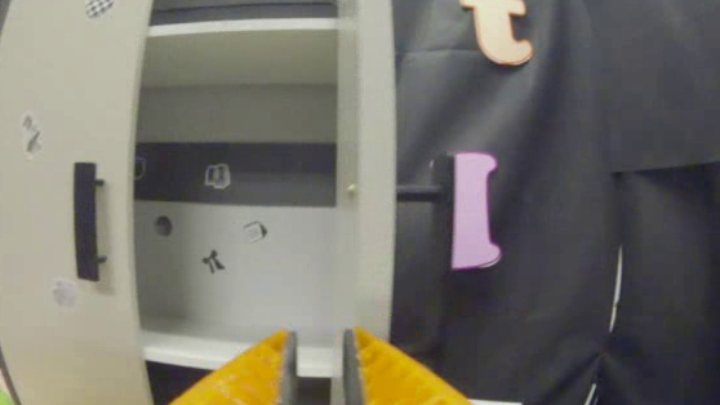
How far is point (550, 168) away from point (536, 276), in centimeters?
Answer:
roughly 11.6 cm
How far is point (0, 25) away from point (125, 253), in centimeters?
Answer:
roughly 16.9 cm
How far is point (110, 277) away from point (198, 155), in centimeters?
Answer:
roughly 13.9 cm
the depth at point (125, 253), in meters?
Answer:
Its depth is about 0.158 m.
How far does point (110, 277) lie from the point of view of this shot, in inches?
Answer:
Close to 6.2 in.
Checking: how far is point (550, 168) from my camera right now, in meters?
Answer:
About 0.363 m from the camera.
